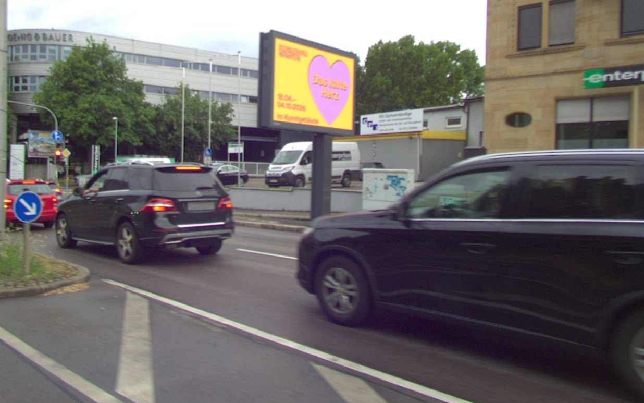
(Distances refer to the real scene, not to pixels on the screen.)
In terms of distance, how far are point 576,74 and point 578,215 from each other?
61.3 ft

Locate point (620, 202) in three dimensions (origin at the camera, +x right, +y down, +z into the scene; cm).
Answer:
(220, -1, 423)

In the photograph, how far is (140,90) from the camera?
190ft

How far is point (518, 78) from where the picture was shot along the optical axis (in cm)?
2143

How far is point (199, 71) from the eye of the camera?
219 ft

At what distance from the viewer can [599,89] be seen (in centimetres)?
1993

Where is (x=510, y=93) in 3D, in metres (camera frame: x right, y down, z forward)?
(7.34, -4.17, 21.61)

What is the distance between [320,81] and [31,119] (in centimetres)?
6340

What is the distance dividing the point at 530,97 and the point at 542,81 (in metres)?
0.69

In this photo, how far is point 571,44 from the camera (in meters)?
20.3

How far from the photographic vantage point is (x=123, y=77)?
187 feet

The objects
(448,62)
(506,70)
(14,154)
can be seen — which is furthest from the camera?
(448,62)

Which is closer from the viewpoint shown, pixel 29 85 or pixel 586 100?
pixel 586 100

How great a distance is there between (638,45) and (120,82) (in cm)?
5112

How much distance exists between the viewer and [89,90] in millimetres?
52290

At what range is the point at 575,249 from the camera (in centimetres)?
379

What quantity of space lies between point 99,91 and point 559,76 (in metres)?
47.3

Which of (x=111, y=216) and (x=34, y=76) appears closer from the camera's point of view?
(x=111, y=216)

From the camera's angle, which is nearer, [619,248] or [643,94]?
[619,248]

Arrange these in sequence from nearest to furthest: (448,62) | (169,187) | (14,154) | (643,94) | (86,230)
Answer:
(169,187) → (86,230) → (643,94) → (14,154) → (448,62)

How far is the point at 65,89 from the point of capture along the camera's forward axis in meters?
53.2

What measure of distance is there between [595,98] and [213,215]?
16676 mm

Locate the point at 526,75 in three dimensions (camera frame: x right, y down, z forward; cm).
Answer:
(781, -477, 2127)
